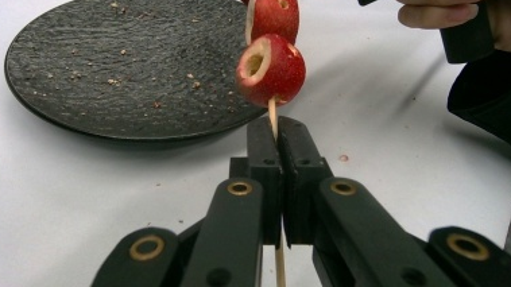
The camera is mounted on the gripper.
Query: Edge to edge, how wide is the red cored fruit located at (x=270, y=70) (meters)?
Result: Probably around 0.027 meters.
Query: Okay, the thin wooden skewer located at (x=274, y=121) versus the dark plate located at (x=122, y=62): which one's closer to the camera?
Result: The nearer one is the thin wooden skewer.
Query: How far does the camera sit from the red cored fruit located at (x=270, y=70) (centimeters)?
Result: Looks like 10.1 centimeters.
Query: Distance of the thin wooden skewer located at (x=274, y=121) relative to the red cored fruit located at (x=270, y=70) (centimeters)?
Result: My estimate is 1.8 centimeters.
